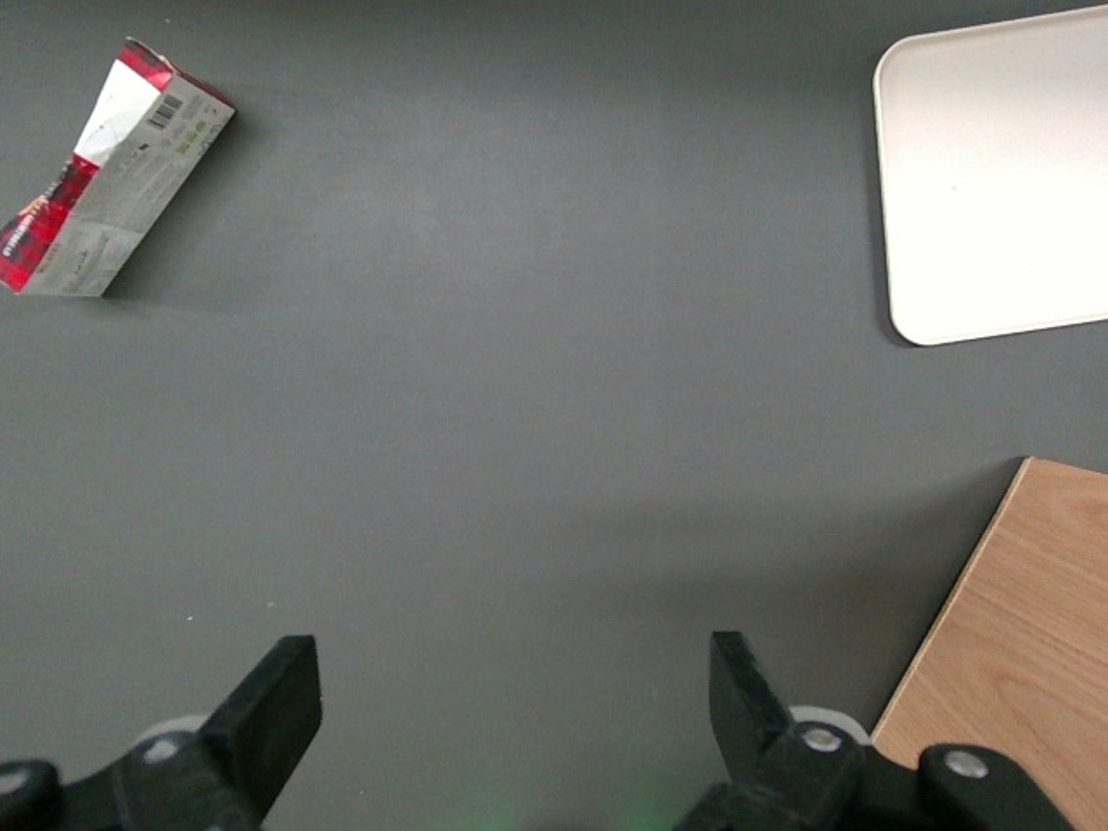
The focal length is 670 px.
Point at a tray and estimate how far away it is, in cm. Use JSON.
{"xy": [996, 172], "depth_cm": 59.2}
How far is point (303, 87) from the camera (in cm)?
58.6
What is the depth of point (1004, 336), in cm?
61.4
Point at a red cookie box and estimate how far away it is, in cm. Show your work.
Location: (108, 172)
Opposite edges: (36, 295), (183, 72)
Size in the image = √((183 - 36)² + (295 - 72)²) = 267 px
Actual size ≈ 21.3 cm
Depth = focal length · actual size / size in the image = 670 · 21.3 / 267 = 53.4 cm
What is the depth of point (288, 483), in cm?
63.7
